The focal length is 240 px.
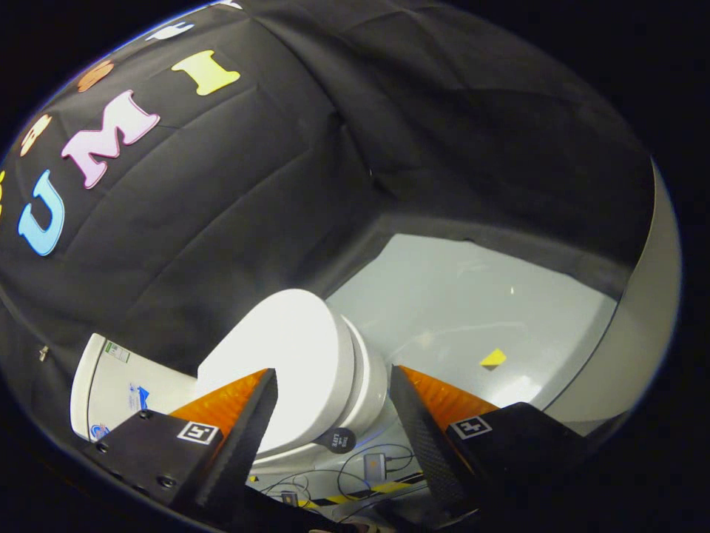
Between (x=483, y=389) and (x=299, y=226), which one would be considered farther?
(x=299, y=226)

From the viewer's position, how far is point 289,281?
0.97 m

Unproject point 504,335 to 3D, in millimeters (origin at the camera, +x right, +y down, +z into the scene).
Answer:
(405, 204, 538)

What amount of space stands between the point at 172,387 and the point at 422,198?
1.10m

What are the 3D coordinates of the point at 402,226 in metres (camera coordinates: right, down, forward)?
(0.216, -0.204, 1.064)

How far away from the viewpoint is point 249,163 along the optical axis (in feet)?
2.23

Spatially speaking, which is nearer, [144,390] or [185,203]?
[144,390]

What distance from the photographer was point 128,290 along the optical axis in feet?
1.94

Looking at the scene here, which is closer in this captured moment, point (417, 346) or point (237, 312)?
point (417, 346)

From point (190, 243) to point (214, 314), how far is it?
1.152 feet

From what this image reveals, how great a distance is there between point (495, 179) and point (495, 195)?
73 millimetres

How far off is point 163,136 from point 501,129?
99.3 cm

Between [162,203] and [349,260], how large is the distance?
2.605ft

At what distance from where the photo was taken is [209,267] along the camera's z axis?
757 mm

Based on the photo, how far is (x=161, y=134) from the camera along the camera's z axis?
465 mm

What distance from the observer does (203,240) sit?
27.76 inches

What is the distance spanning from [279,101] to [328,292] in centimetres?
90.0

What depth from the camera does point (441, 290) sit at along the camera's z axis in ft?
2.44

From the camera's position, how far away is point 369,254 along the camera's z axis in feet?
3.53

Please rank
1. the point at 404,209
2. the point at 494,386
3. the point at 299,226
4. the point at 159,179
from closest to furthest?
the point at 494,386
the point at 159,179
the point at 299,226
the point at 404,209

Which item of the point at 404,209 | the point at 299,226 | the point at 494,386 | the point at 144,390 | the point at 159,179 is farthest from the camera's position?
the point at 404,209

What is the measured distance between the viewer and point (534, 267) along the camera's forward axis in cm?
62.0

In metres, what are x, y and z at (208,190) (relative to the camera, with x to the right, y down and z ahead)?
(-0.463, -0.289, 0.646)
